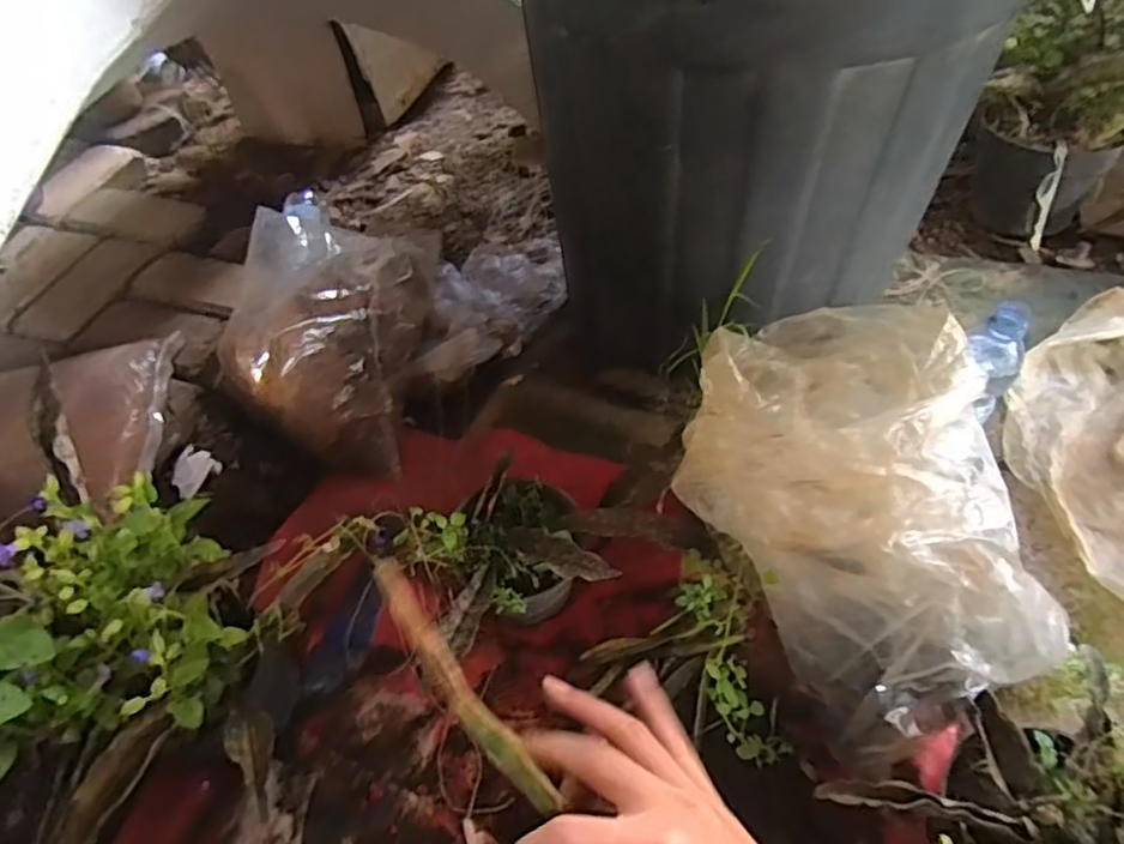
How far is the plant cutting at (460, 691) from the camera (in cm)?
32.4
